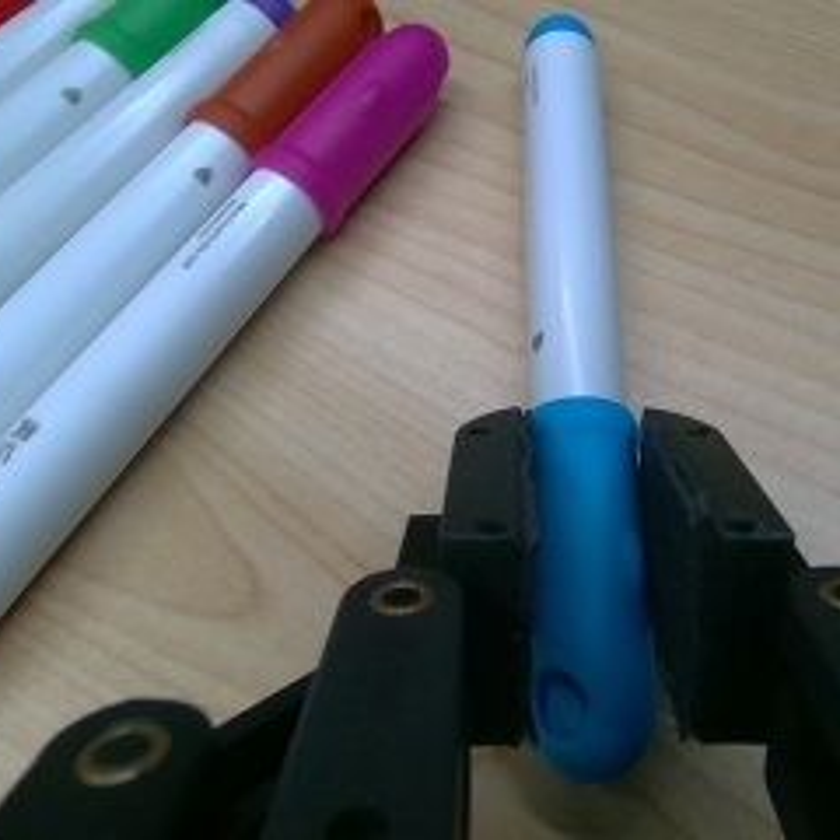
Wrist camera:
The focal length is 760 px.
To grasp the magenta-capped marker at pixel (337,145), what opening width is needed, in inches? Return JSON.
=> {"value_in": 0.6}
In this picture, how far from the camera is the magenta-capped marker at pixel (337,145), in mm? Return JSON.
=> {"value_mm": 130}
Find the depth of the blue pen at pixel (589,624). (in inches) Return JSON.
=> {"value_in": 3.2}
